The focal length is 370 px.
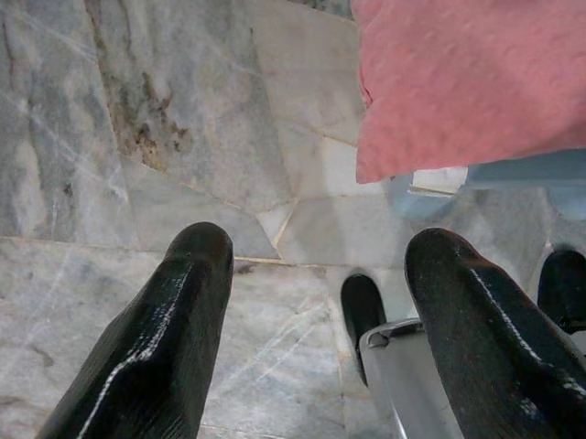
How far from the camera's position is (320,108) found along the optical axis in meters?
0.687

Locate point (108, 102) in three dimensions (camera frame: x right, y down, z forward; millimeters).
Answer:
(-372, -242, 739)

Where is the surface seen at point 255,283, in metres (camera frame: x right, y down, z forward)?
(-0.072, 0.113, 0.695)

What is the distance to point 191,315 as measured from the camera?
0.066 meters

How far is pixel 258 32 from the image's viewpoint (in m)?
0.704

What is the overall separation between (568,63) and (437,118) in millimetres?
97

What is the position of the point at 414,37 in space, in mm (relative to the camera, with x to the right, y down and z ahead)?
(99, -154, 305)

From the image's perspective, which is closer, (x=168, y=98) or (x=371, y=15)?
(x=371, y=15)

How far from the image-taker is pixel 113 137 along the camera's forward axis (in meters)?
0.735

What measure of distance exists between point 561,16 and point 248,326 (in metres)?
0.617

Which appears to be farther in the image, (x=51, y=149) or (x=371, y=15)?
(x=51, y=149)

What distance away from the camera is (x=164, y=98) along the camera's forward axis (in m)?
0.724

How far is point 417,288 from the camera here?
99 mm

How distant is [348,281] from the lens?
2.183 ft

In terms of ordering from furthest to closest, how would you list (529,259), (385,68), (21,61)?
(21,61)
(529,259)
(385,68)

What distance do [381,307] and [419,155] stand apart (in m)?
0.386

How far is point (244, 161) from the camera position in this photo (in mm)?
702

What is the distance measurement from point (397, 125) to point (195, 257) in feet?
0.911

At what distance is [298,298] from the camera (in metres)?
0.685

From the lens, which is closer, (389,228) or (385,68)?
(385,68)

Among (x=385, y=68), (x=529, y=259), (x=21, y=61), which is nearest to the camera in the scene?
(x=385, y=68)

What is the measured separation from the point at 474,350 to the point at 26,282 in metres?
0.902

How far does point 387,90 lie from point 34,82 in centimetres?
78.4
